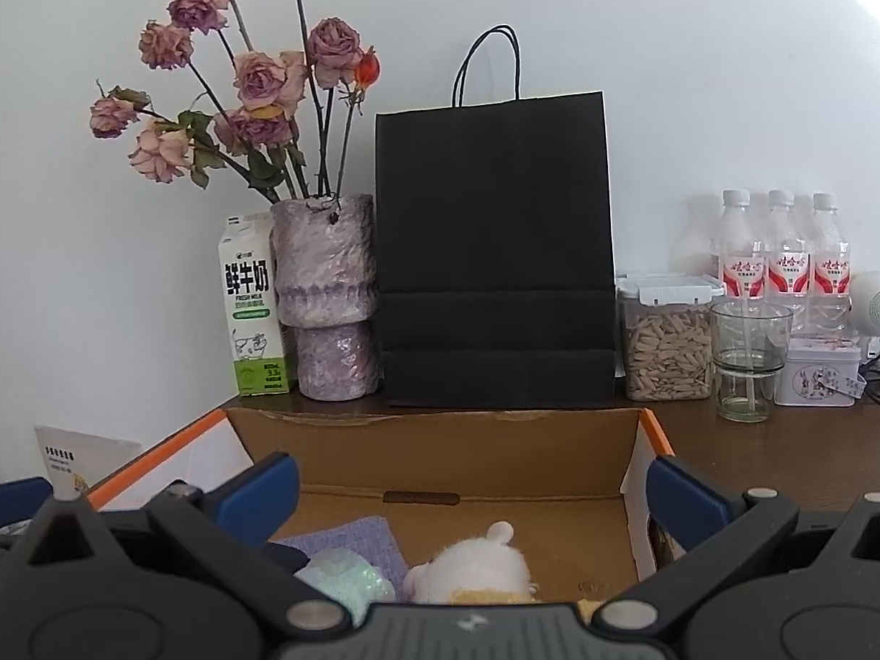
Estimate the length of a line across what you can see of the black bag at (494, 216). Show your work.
True size: about 24.5 cm
Edge pixels: (376, 218), (609, 215)
Size in pixels = sqrt((609 - 376)^2 + (218 - 215)^2) = 233 px
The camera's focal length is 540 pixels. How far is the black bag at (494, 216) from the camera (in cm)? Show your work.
Depth = focal length * true size / size in pixels = 540 * 24.5 / 233 = 56.8 cm
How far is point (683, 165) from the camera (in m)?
0.587
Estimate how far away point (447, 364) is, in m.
0.576
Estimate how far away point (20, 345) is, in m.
0.892
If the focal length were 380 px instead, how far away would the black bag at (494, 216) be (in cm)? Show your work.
Depth = focal length * true size / size in pixels = 380 * 24.5 / 233 = 40.0 cm
